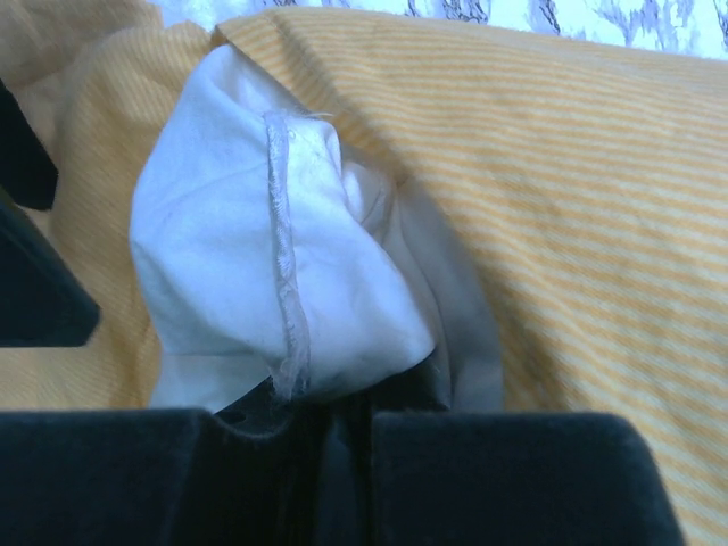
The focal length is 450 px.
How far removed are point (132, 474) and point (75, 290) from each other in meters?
0.11

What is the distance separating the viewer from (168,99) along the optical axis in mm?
146

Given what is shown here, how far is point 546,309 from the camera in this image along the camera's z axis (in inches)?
3.24

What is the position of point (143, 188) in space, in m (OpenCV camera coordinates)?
(-0.047, -0.019, 0.095)

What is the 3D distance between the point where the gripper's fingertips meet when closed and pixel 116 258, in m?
0.09

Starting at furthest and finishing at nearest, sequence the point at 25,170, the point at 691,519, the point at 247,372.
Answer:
the point at 25,170 → the point at 247,372 → the point at 691,519

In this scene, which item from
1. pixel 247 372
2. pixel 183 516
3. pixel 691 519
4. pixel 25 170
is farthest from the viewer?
pixel 25 170

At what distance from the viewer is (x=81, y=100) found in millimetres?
152

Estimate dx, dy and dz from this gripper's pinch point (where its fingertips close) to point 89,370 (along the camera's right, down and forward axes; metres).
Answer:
(-0.104, 0.020, 0.029)

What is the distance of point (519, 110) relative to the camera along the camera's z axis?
0.09 meters

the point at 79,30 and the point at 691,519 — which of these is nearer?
the point at 691,519

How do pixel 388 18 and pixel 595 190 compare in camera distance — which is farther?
pixel 388 18

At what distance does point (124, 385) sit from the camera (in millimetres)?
181

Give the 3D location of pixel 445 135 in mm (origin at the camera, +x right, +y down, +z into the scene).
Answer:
(16, -29, 93)

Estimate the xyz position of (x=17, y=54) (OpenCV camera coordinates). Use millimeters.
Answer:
(-145, -92, 185)

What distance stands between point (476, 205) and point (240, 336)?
53 mm

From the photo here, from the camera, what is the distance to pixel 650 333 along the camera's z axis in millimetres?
81

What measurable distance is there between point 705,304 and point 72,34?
0.785 ft

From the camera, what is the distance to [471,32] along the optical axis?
0.10m

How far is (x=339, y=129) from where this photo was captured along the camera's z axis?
0.10 meters

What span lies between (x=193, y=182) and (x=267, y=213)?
0.062ft

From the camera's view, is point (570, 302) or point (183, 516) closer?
point (183, 516)

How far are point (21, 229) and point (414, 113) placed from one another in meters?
0.09

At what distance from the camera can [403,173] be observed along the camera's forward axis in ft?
0.31

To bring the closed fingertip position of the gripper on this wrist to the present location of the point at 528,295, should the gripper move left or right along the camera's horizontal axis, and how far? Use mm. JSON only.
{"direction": "right", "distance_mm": 37}

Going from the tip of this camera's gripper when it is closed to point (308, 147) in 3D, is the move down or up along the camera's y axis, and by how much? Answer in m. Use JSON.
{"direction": "up", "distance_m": 0.045}

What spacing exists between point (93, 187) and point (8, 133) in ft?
0.11
